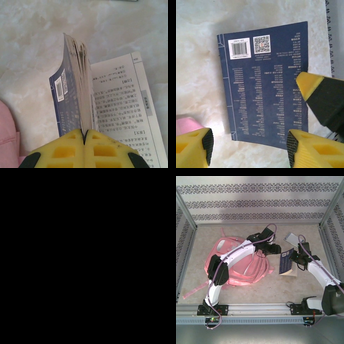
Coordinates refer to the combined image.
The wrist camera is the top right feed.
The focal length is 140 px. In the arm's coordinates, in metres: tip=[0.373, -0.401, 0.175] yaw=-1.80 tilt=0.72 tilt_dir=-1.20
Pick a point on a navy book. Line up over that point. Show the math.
Navy book: pixel (265, 87)
Spot straight below the gripper: (193, 100)
Error right in the image ≈ 0.089 m
Error up in the image ≈ 0.022 m
Image right, in the arm's axes = (cos(yaw), sin(yaw)) = (cos(-1.80), sin(-1.80)) = (-0.227, -0.974)
Image up, in the arm's axes = (-sin(yaw), cos(yaw)) = (0.974, -0.227)
Move = error right × image right + error up × image up = 0.089 × (-0.227, -0.974) + 0.022 × (0.974, -0.227) = (0.001, -0.092) m
Target = tip + move = (0.373, -0.401) + (0.001, -0.092) = (0.374, -0.493) m
Length of the move = √(0.001² + (-0.092)²) = 0.092 m
Lined up already (within 0.02 m)? 0.092 ≥ 0.02, so no
